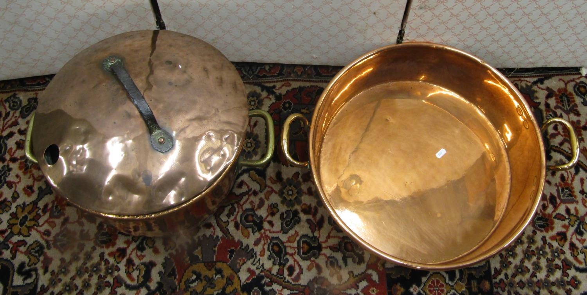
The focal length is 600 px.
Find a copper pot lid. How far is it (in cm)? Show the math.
Location: (140, 122)
Edges: (38, 159), (242, 87)
Size in pixels = √((242 − 38)² + (159 − 87)²) = 216 px
Actual size ≈ 34.9 cm
Distance = focal length × actual size / size in pixels = 600 × 34.9 / 216 = 96.9 cm
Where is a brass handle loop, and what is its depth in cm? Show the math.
Location: (269, 141)
Edges: (257, 166), (267, 112)
Size in pixels = √((267 − 257)² + (166 − 112)²) = 55 px
Actual size ≈ 9.8 cm
Distance = focal length × actual size / size in pixels = 600 × 9.8 / 55 = 106.9 cm
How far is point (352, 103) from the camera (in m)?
1.250
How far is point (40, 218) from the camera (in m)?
1.222
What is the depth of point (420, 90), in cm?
127.2
